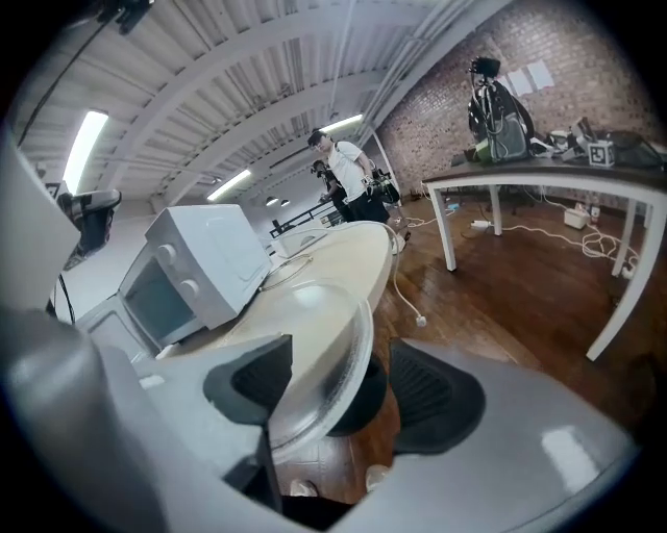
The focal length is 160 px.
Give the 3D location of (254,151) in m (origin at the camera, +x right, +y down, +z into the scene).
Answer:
(-2.001, -2.656, 3.033)

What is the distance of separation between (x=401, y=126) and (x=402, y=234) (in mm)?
2762

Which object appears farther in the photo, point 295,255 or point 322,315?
point 295,255

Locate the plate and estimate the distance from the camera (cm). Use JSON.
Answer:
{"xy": [314, 355], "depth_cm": 13.0}

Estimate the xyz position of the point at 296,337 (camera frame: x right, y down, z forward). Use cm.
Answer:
(-4.7, 8.5, 16.3)

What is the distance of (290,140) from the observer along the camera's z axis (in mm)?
3363

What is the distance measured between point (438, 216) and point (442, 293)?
523mm

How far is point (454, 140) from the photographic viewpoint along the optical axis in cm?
183.0

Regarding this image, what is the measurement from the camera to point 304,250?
57.7 centimetres

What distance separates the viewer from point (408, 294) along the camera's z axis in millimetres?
1121

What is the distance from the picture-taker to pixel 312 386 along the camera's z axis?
112 millimetres

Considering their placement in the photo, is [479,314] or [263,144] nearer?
[479,314]

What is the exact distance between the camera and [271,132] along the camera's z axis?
267.0 cm

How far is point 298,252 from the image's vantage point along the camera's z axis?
581 millimetres

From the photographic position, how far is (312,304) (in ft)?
0.694

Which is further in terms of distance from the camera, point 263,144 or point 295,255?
point 263,144

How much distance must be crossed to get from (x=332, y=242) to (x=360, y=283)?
29.0 cm

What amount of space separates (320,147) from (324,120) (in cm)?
285.7
